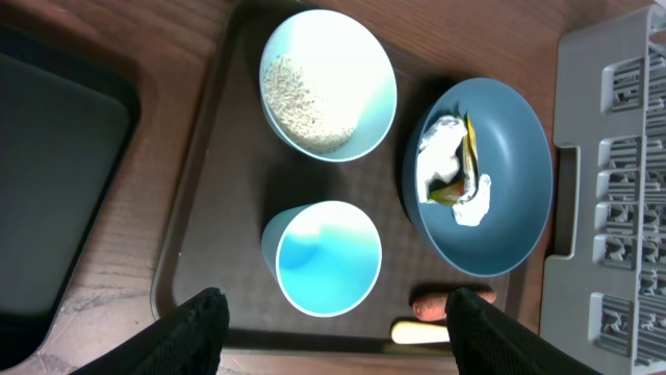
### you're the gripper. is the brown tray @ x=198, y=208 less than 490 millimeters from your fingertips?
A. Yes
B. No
A

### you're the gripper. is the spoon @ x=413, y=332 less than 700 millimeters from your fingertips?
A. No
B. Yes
B

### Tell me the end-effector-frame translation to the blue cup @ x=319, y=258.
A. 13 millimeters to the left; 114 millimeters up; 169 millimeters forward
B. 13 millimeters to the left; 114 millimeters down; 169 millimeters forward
B

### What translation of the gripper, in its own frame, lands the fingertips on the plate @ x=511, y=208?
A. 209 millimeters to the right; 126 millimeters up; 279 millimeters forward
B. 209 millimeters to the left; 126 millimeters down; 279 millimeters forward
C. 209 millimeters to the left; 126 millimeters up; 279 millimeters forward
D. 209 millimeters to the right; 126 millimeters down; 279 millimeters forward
D

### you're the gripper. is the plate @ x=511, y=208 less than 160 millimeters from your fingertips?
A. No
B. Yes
A

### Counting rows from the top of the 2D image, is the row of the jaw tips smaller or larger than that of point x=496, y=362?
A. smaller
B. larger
A

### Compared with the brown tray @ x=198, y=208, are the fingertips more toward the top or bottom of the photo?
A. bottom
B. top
A

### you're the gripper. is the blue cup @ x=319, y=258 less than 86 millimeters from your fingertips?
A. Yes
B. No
B

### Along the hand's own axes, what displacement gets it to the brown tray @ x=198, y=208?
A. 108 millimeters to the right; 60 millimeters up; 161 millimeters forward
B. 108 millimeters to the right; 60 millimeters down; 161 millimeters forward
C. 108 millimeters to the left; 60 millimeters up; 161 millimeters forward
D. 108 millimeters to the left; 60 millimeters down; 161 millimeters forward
D

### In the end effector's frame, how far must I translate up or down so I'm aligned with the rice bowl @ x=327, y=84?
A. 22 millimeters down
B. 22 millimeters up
B

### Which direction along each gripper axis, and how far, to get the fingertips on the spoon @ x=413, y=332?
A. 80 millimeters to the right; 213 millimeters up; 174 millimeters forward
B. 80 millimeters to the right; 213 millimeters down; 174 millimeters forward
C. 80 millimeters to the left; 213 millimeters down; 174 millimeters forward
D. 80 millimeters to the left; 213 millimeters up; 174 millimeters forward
B

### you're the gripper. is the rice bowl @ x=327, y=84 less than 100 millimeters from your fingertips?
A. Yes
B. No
B

